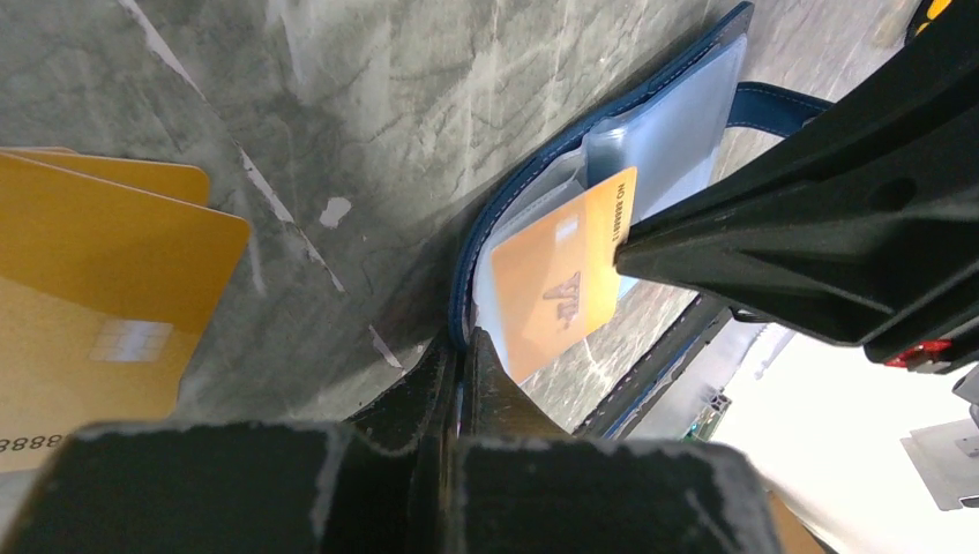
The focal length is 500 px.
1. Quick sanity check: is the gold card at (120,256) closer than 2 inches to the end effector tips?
No.
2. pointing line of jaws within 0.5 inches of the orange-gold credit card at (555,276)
No.
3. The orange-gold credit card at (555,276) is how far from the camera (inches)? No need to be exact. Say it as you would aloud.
Six inches.
